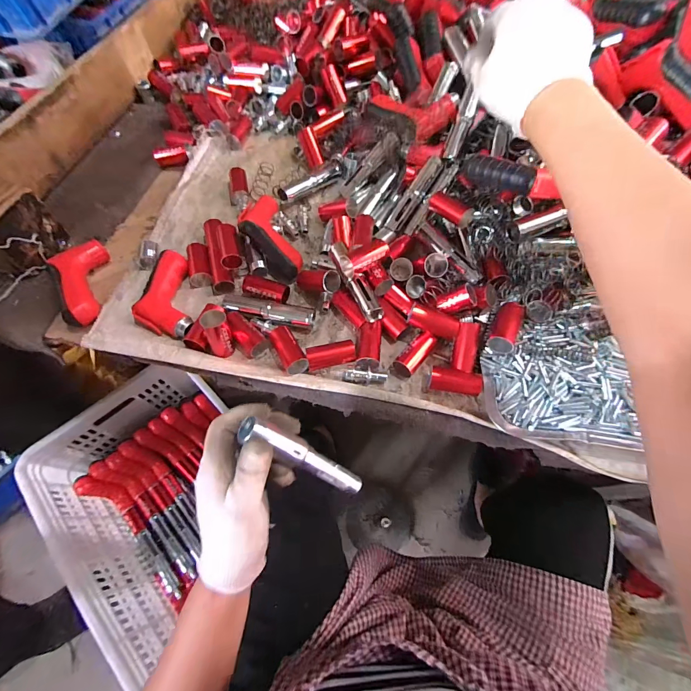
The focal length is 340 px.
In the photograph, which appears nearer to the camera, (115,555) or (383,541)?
(115,555)

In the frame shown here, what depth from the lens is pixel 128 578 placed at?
26.60 inches

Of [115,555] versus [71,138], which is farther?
[115,555]

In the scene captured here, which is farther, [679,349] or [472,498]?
[472,498]

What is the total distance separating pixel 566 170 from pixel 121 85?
80.6cm

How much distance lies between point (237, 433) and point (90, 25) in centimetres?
80.2

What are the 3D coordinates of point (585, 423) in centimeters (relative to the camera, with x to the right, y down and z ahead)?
(27.3, 8.9, 38.8)

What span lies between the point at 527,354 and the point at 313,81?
2.123 ft

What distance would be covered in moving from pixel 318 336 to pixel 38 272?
412mm

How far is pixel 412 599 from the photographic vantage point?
1.607 feet

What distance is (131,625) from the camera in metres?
0.593

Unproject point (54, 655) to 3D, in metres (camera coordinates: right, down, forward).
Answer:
(-0.637, 0.680, 0.749)

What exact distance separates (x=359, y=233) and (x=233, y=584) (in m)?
0.433

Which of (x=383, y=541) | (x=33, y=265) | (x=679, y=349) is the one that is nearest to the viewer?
(x=679, y=349)

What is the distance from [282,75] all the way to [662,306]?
0.762 meters

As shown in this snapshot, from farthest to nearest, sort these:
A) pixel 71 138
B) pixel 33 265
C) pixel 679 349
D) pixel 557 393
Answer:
pixel 71 138, pixel 33 265, pixel 557 393, pixel 679 349

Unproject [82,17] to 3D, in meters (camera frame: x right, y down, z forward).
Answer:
(-0.461, -0.575, 0.599)

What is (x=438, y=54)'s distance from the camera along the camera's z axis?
1.778ft

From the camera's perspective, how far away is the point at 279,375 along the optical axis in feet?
1.411

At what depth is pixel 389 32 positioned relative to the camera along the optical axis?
59.5 cm

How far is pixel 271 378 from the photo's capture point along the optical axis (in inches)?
16.81

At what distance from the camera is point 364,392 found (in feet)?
1.405

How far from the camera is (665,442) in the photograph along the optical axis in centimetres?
18.4
